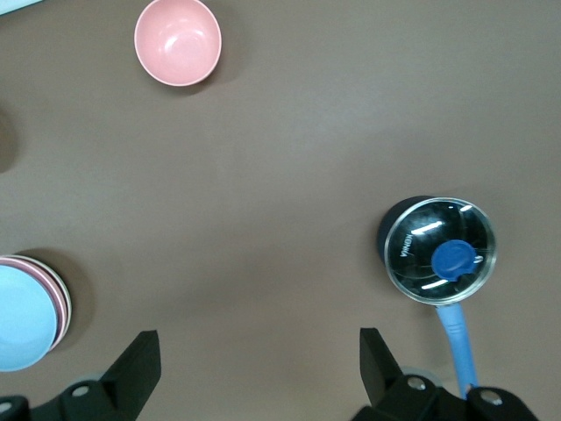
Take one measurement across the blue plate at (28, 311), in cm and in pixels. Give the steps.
Real size ≈ 16.7 cm
Edges: (28, 274), (28, 366)
Apparent size = 366 - 274 = 92 px
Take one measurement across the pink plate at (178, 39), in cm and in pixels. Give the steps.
Real size ≈ 13.6 cm
Edges: (134, 42), (221, 42)
Apparent size = 221 - 134 = 87 px
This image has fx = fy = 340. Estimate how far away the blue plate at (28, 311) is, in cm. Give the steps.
Depth = focal length * real size / apparent size = 340 * 16.7 / 92 = 61.7 cm
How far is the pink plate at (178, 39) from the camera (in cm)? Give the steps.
Depth = focal length * real size / apparent size = 340 * 13.6 / 87 = 53.1 cm
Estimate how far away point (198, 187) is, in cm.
60.8
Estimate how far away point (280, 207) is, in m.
0.60
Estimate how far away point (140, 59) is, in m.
0.53
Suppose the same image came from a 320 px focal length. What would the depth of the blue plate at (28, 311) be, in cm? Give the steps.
Depth = focal length * real size / apparent size = 320 * 16.7 / 92 = 58.1 cm
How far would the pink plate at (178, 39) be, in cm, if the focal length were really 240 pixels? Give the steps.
Depth = focal length * real size / apparent size = 240 * 13.6 / 87 = 37.5 cm
